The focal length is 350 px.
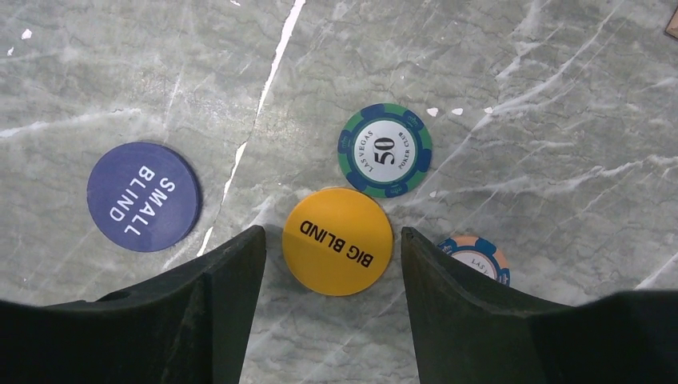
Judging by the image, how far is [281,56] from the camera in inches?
5.73

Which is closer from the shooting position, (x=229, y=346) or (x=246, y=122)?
(x=229, y=346)

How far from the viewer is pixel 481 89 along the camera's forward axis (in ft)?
0.48

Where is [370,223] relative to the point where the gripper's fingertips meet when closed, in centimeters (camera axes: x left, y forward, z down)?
(-1.7, 0.2, -0.4)

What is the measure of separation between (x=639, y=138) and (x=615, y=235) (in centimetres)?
4.4

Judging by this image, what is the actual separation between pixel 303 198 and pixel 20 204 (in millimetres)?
125

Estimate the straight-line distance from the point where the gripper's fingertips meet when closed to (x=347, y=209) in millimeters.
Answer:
12

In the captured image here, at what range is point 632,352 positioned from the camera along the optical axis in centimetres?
3.3

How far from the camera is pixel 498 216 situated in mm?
154

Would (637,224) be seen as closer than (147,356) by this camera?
No

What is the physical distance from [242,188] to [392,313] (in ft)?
0.29

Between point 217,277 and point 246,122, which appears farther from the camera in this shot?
point 246,122

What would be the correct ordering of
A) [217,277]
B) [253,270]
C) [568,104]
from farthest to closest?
[568,104] → [253,270] → [217,277]

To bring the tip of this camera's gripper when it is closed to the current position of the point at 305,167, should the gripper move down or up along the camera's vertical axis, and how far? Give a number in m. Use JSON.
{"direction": "up", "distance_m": 0.029}

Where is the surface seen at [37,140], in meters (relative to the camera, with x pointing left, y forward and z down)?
(0.134, 0.149, -0.022)

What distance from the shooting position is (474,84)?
14.7cm

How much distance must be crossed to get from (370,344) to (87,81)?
17.0 centimetres

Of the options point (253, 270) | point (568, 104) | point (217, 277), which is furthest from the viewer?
point (568, 104)

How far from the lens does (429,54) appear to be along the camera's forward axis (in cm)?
14.6

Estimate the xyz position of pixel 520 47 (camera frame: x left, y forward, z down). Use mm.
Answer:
(-74, 145, -60)

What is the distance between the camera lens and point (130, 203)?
149mm

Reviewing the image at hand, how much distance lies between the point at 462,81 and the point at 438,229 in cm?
6.5

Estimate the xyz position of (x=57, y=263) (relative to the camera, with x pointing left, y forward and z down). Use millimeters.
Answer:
(130, 155, 33)

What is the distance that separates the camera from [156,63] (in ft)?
0.48

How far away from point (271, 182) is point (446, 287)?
0.09 m

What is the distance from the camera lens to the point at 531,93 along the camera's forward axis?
14.8cm

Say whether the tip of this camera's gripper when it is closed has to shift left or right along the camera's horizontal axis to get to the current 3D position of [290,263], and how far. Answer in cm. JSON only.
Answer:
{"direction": "left", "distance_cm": 1.8}
